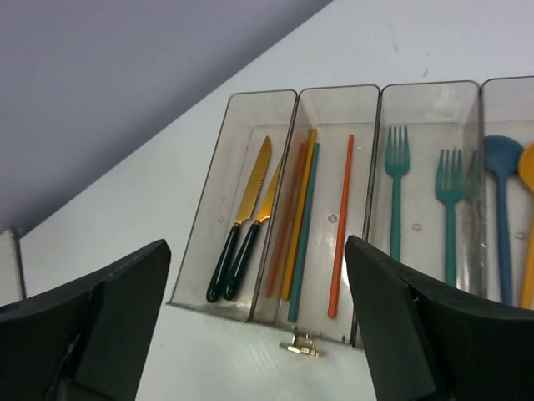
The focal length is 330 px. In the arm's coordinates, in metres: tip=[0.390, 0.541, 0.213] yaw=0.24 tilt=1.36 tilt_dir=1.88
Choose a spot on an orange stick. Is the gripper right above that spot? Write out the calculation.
Orange stick: pixel (338, 258)
Spot straight below the gripper: (325, 307)
Gap right in the image ≈ 0.017 m
Gap up in the image ≈ 0.042 m
Image right, in the arm's axes = (cos(yaw), sin(yaw)) = (cos(0.24), sin(0.24)) = (0.971, 0.238)
Image up, in the arm's axes = (-sin(yaw), cos(yaw)) = (-0.238, 0.971)
Move = gap right × image right + gap up × image up = 0.017 × (0.971, 0.238) + 0.042 × (-0.238, 0.971) = (0.007, 0.045) m
New position = tip + move = (0.390, 0.541) + (0.007, 0.045) = (0.397, 0.586) m
Distance to move = √(0.007² + 0.045²) = 0.046 m
Lined up (within 0.02 m)? 0.046 ≥ 0.02, so no
